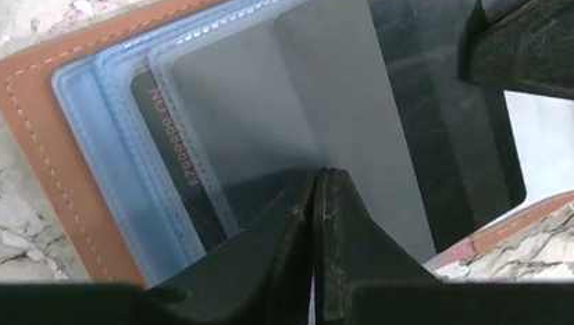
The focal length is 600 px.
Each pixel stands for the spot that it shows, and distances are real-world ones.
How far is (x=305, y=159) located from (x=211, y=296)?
8.3 cm

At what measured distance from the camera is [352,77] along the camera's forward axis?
0.500 ft

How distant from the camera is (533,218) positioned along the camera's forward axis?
0.649 feet

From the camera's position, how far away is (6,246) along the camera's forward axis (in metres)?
0.145

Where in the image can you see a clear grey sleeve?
[307,71]

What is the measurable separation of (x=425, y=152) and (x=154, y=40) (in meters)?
0.078

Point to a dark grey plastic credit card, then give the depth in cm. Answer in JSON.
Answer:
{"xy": [446, 120], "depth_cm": 16.4}

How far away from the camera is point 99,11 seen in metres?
0.133

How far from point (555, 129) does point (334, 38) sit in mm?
83

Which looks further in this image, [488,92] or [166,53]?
[488,92]

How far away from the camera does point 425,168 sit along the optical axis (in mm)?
167

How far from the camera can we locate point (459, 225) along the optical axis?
0.177m

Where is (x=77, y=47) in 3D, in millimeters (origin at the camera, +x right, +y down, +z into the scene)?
(-45, -25, 133)

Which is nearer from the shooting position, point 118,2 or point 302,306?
point 302,306

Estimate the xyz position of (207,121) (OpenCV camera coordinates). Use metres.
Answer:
(-0.018, -0.010, 0.145)

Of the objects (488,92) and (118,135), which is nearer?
(118,135)

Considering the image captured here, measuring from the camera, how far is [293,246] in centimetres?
10.2

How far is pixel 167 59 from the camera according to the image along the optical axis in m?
0.138

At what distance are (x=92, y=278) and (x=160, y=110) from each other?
0.145 feet
